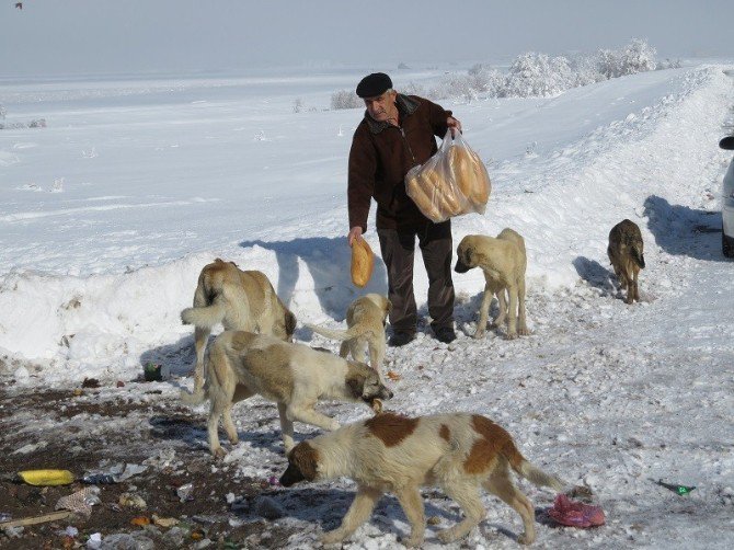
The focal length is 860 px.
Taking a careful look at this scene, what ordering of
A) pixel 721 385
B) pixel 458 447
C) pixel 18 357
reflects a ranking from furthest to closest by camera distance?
1. pixel 18 357
2. pixel 721 385
3. pixel 458 447

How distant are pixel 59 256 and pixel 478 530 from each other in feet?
33.4

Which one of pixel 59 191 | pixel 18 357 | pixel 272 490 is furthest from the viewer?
pixel 59 191

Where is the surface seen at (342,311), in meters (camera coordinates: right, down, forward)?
(-0.29, 0.43, 10.05)

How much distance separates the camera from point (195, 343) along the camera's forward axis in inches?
331

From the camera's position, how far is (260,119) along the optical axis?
167 feet

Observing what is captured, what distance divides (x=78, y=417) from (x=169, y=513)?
2.20 meters

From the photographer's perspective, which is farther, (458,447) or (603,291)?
(603,291)

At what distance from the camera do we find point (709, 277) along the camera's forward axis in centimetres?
1089

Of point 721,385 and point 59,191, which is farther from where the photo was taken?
point 59,191

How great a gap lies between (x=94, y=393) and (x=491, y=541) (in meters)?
4.60

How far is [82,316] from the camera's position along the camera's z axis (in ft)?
30.5

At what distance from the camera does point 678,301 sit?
9.98 metres

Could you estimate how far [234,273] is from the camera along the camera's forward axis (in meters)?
8.00

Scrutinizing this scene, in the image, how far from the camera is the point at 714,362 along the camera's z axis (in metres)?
7.73

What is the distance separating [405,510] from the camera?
4.75 metres

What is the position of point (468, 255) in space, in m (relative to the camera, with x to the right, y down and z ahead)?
(1.08, -0.20, 9.09)

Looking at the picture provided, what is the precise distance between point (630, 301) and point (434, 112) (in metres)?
3.26

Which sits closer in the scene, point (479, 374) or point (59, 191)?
point (479, 374)

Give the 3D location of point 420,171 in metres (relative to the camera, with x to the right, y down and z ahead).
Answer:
(0.54, -1.05, 8.70)

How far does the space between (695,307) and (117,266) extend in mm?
7731

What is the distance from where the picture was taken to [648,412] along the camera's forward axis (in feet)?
21.8

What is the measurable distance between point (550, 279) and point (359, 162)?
3.08 m
